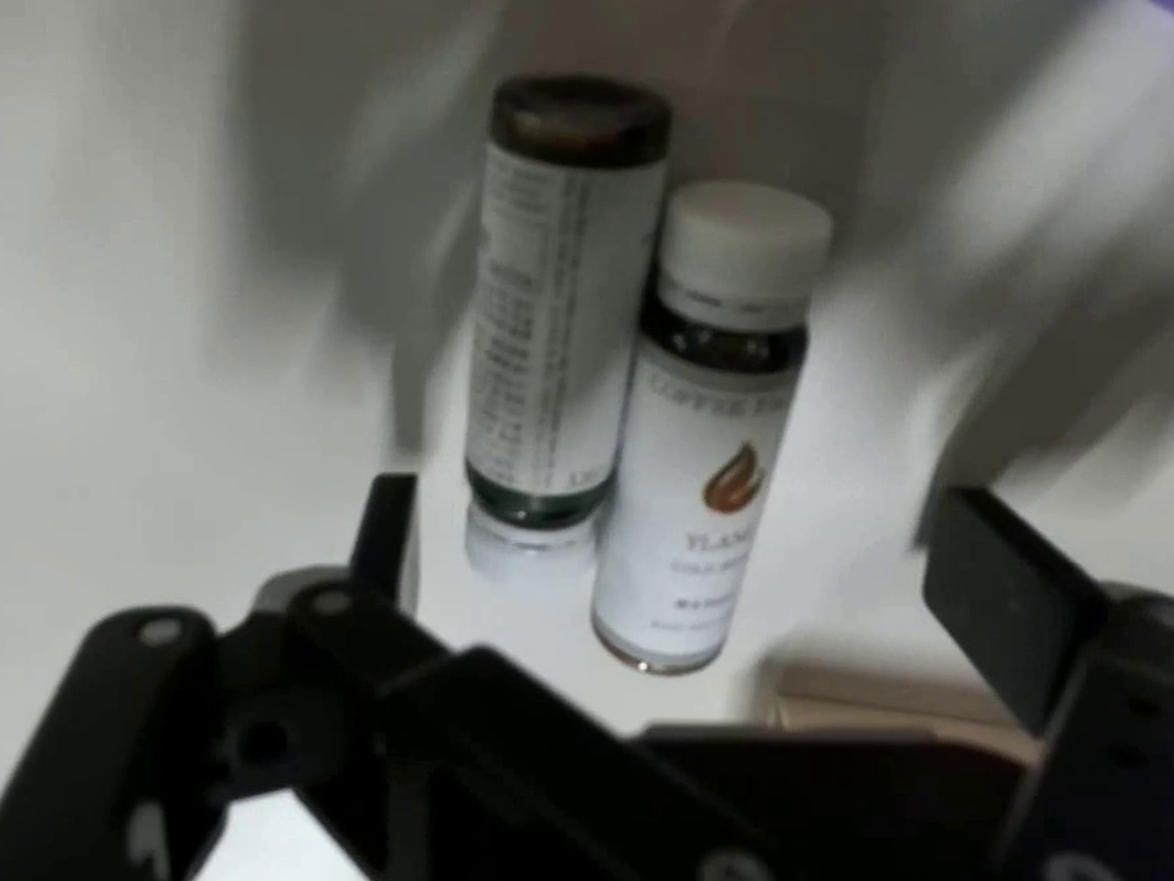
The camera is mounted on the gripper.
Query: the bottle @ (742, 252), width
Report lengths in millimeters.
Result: 22
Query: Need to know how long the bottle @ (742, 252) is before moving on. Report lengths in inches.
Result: 3.2
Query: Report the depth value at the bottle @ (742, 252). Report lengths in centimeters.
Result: 12.8
